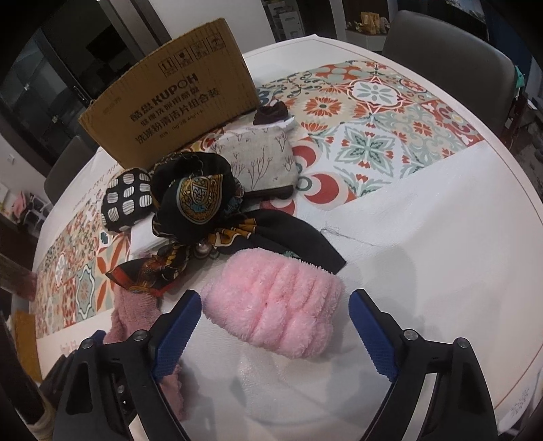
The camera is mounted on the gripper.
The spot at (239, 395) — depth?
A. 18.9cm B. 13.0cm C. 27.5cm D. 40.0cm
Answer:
B. 13.0cm
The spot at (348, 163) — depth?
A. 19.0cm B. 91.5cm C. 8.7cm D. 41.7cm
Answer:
A. 19.0cm
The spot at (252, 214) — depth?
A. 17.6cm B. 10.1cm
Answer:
A. 17.6cm
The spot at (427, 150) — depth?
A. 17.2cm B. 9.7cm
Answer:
A. 17.2cm
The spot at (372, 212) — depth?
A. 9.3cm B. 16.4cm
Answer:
B. 16.4cm
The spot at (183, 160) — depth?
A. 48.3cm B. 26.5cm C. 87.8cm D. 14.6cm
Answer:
D. 14.6cm
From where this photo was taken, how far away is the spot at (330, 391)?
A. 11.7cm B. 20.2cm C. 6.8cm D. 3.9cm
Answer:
A. 11.7cm
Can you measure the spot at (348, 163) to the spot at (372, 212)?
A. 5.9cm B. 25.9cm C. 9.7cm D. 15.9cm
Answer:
A. 5.9cm
